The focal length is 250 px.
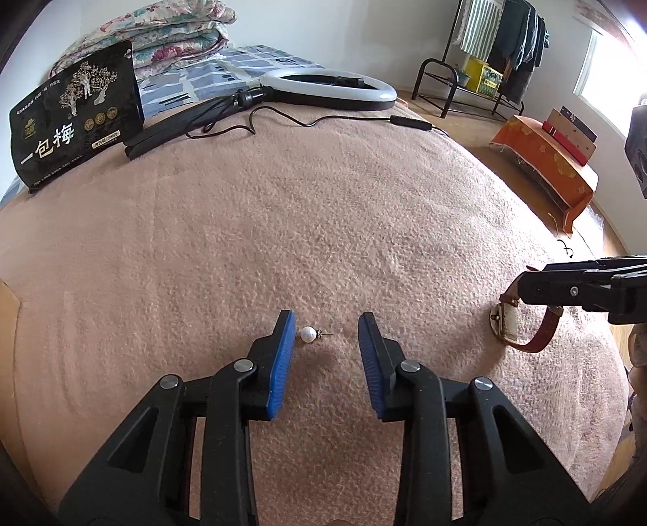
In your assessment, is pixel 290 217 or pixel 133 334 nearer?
pixel 133 334

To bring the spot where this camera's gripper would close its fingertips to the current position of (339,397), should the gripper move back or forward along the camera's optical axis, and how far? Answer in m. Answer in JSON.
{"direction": "back", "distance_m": 0.019}

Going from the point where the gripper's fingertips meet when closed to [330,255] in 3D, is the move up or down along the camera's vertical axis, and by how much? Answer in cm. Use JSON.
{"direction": "up", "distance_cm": 3.5}

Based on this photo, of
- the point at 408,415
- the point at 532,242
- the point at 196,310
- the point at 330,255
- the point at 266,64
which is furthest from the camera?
the point at 266,64

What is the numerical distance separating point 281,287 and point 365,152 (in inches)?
7.26

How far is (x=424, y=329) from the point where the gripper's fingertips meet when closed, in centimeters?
6.3

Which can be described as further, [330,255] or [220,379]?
[330,255]

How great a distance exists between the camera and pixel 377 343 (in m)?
0.092

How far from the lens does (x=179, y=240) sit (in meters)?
0.157

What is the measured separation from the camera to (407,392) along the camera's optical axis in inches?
2.68

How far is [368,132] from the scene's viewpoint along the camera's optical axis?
0.954 ft

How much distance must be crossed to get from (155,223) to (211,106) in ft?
0.634

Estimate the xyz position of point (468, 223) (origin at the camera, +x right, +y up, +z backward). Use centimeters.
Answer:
(13.6, 2.9, -20.6)

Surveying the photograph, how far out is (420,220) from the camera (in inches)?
7.79

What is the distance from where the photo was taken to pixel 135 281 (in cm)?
13.2

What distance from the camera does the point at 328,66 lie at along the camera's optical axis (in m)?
1.293

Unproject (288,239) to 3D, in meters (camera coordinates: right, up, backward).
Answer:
(-0.024, 0.010, -0.168)

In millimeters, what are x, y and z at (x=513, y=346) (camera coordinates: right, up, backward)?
(126, -61, -123)

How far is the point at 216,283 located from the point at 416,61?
7.120 ft

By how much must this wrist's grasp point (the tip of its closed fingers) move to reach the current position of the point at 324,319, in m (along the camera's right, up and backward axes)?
(0.001, -0.001, -0.007)

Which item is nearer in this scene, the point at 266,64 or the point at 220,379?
the point at 220,379

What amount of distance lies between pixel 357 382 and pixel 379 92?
1.319 feet

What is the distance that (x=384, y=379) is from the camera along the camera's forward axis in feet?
0.238

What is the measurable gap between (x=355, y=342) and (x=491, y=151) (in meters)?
1.623

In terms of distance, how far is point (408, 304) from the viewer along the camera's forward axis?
14.9 centimetres

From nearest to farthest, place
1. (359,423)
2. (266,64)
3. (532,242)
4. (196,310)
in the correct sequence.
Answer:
(359,423)
(196,310)
(532,242)
(266,64)

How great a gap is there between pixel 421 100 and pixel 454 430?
2047mm
